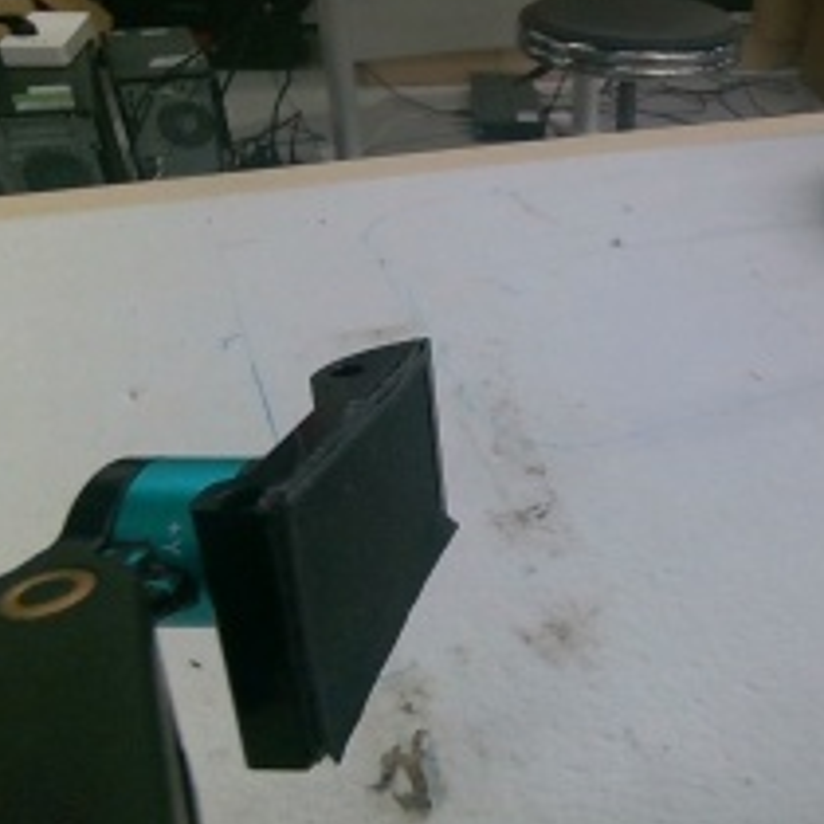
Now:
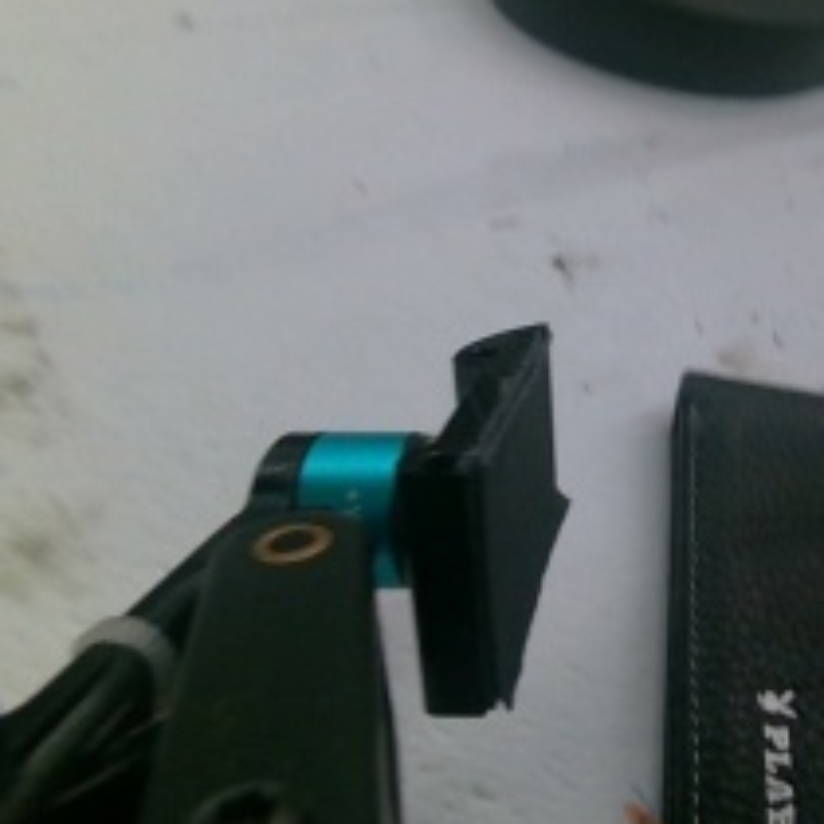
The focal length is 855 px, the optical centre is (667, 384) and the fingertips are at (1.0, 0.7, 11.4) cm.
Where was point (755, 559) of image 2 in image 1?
out of view
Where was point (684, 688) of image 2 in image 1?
out of view
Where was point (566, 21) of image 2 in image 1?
out of view
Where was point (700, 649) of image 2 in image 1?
out of view
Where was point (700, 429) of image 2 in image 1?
out of view
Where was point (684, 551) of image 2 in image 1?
out of view
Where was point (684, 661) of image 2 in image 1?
out of view
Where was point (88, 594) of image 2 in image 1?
[595, 669]
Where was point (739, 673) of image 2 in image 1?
out of view
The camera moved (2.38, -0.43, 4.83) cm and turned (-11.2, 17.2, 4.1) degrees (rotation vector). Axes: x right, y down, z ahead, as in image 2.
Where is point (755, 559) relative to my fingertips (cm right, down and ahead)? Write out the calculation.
In image 1: out of view, so can't triangulate
Depth ≈ 15.7 cm
Right of the camera = (x − centre x) × depth / focal length = (755 − 667) × 15.7 / 855 = 1.6 cm
Down from the camera = (y − centre y) × depth / focal length = (559 − 384) × 15.7 / 855 = 3.2 cm
Offset = (right, down, depth) − fingertips = (1.6, 3.2, 15.7) − (1.0, 0.7, 11.4) = (0.6, 2.5, 4.3) cm
Between the fingers? no
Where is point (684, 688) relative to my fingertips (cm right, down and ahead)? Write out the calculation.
In image 1: out of view, so can't triangulate
Depth ≈ 13.8 cm
Right of the camera = (x − centre x) × depth / focal length = (684 − 667) × 13.8 / 855 = 0.3 cm
Down from the camera = (y − centre y) × depth / focal length = (688 − 384) × 13.8 / 855 = 4.9 cm
Offset = (right, down, depth) − fingertips = (0.3, 4.9, 13.8) − (1.0, 0.7, 11.4) = (-0.7, 4.2, 2.4) cm
Between the fingers? no
